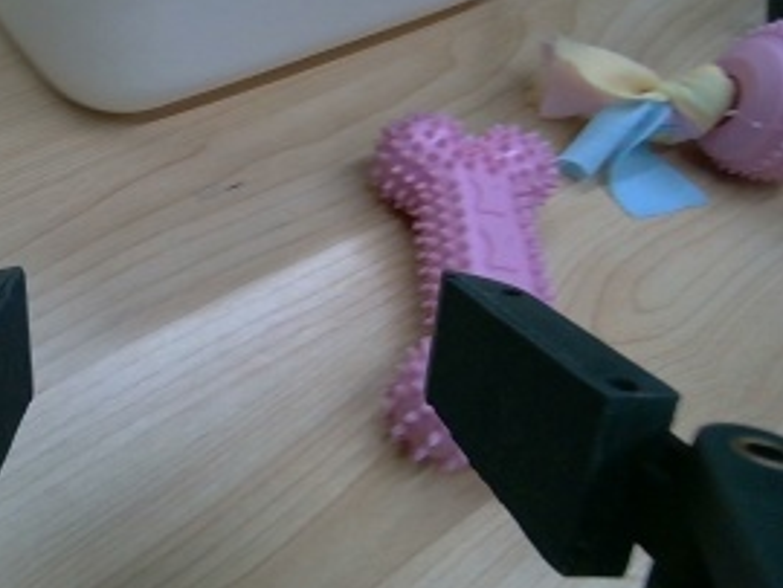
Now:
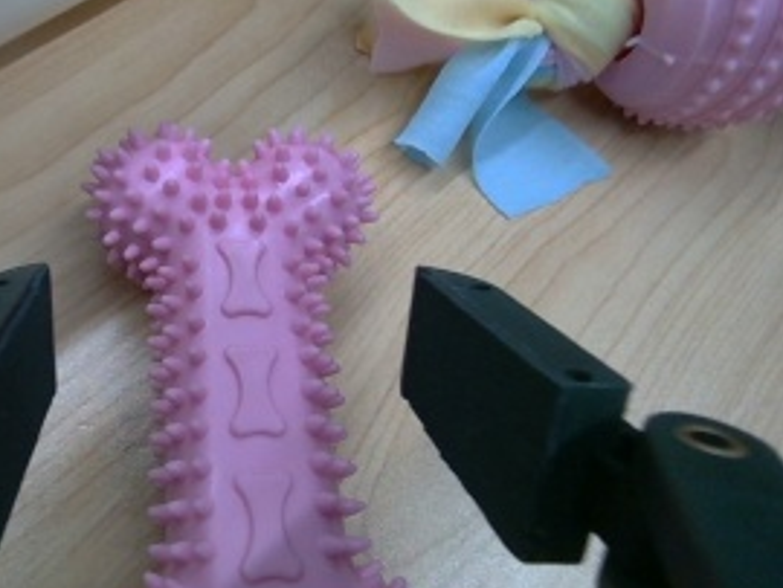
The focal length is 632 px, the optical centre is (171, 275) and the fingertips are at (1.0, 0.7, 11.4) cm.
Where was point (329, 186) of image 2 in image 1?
[535, 158]
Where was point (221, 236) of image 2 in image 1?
[471, 172]
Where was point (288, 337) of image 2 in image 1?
[517, 230]
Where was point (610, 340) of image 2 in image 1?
[702, 300]
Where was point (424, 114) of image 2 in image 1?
[581, 142]
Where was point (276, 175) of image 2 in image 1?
[504, 146]
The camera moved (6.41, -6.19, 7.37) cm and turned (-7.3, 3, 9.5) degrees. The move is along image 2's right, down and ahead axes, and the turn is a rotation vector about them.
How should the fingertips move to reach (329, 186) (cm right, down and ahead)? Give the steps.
Match in image 1: (535, 158)
Lens distortion: small
Corrected for the turn = (535, 158) rotated by (7.3, -3, -9.5) degrees = (474, 20)
Shift in y = 20 - 186 = -166 px
Pixels from centre = 20 - 275 = -255 px
Depth = (focal length * move down - pixels from centre * move ahead) / shift = (632 * (-6.19) - (-255) * 7.37) / (-166) = (-3912.08 - (-1879.35)) / (-166) = -2032.73 / (-166) = 12.2 cm
Right of the camera = (x - centre x) * depth / focal length = (329 - 171) * 12.2 / 632 = 3.0 cm
Down from the camera = (y - centre y) * depth / focal length = (186 - 275) * 12.2 / 632 = -1.7 cm
From the fingertips = (right, down, depth) - fingertips = (3.0, -1.7, 12.2) - (1.0, 0.7, 11.4) = (2.0, -2.4, 0.8) cm
Would the fingertips close on that exact spot? no
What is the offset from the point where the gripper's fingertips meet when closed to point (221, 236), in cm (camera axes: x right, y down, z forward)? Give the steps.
Match in image 1: (471, 172)
Lens distortion: small
Corrected for the turn = (471, 172) rotated by (7.3, -3, -9.5) degrees = (413, 44)
Shift in x = 413 - 221 = 192 px
Pixels from centre = 413 - 171 = 242 px
Depth = (focal length * move right - pixels from centre * move ahead) / shift = (632 * 6.41 - 242 * 7.37) / 192 = (4051.12 - 1783.54) / 192 = 2267.58 / 192 = 11.8 cm
Right of the camera = (x - centre x) * depth / focal length = (221 - 171) * 11.8 / 632 = 0.9 cm
Down from the camera = (y - centre y) * depth / focal length = (236 - 275) * 11.8 / 632 = -0.7 cm
From the fingertips = (right, down, depth) - fingertips = (0.9, -0.7, 11.8) - (1.0, 0.7, 11.4) = (-0.1, -1.4, 0.4) cm
Would the fingertips close on that exact spot? maybe
